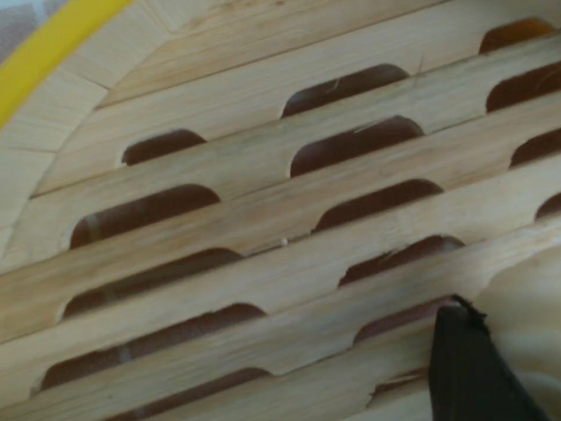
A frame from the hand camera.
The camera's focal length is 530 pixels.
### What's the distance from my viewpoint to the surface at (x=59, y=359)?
0.134 m

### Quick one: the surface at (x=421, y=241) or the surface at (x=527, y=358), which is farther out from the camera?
The surface at (x=421, y=241)

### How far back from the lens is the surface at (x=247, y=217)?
0.137 m

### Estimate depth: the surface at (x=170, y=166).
0.134 m

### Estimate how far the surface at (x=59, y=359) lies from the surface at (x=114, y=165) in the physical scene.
0.050 m

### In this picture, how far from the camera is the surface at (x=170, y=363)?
0.135 m

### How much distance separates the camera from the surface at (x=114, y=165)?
0.131 m

